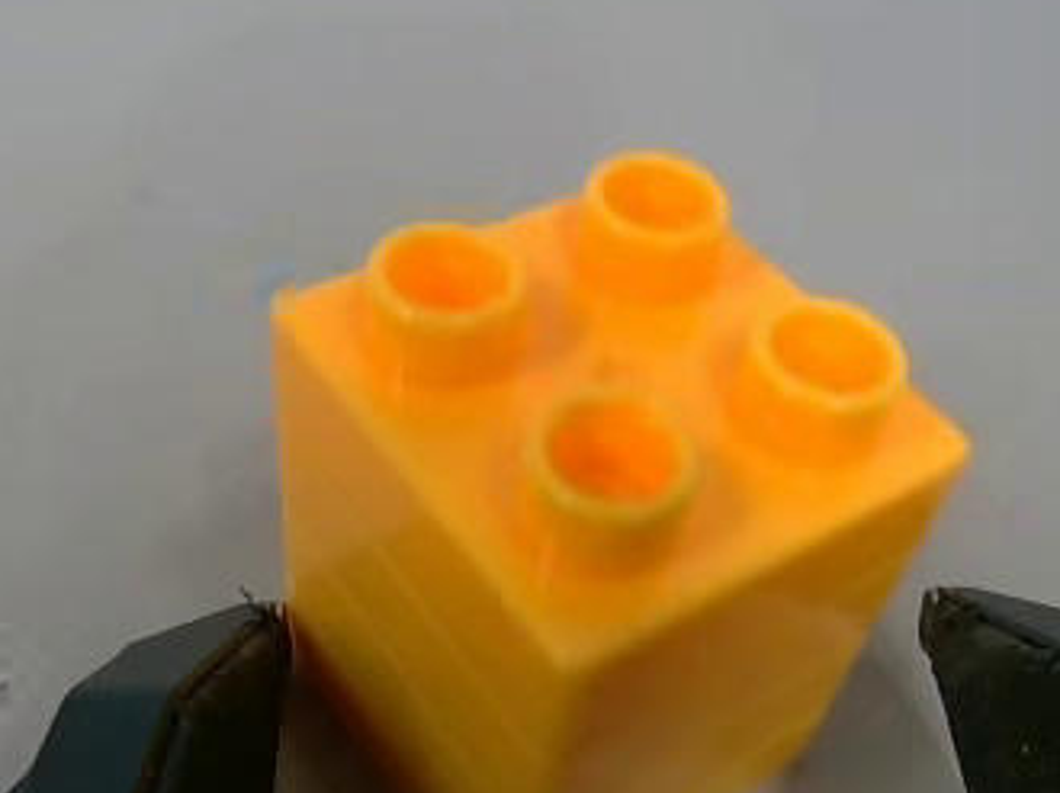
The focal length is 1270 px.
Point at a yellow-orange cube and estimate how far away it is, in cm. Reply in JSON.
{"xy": [611, 483], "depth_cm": 7.5}
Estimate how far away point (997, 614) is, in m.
0.093
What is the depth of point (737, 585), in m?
0.074
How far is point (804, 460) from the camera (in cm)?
7.9
